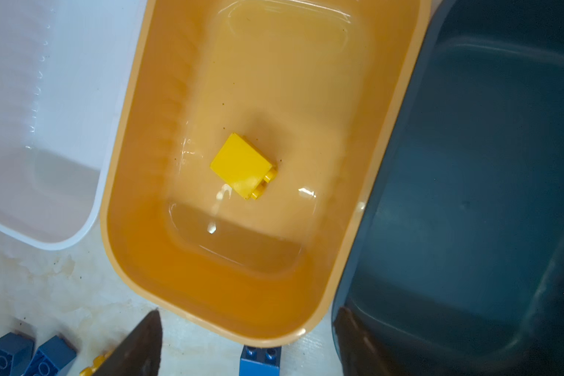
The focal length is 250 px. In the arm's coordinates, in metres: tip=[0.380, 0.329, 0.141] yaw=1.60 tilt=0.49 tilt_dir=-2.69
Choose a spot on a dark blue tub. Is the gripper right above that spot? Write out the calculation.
Dark blue tub: at (470, 280)
Spot straight below the gripper: (276, 241)
Error right in the image ≈ 0.146 m
Error up in the image ≈ -0.022 m
Image right, in the arm's axes = (cos(yaw), sin(yaw)) = (cos(1.60), sin(1.60)) = (-0.029, 1.000)
Image up, in the arm's axes = (-sin(yaw), cos(yaw)) = (-1.000, -0.029)
Move = error right * image right + error up * image up = 0.146 * (-0.029, 1.000) + (-0.022) * (-1.000, -0.029) = (0.018, 0.147) m
New position = tip + move = (0.380, 0.329) + (0.018, 0.147) = (0.398, 0.476) m
Distance to move = sqrt(0.018^2 + 0.147^2) = 0.148 m
Lined up (within 0.02 m)? 0.148 >= 0.02, so no
